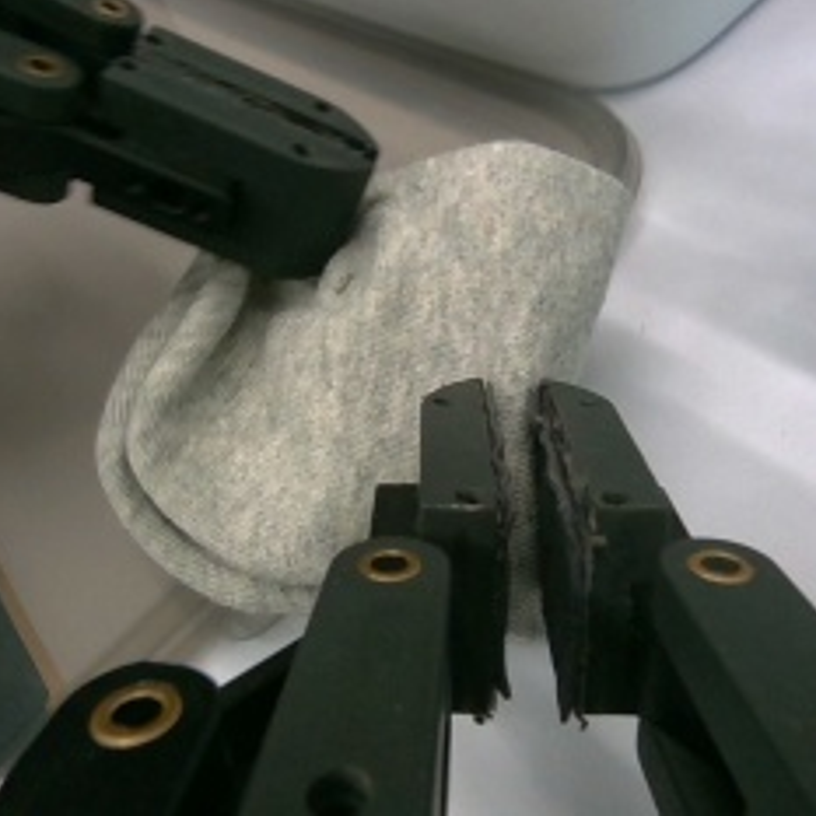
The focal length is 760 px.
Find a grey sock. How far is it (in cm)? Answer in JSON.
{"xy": [281, 369], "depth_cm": 10.5}
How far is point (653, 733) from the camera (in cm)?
7.0
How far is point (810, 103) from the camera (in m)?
0.17
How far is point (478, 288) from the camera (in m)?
0.10
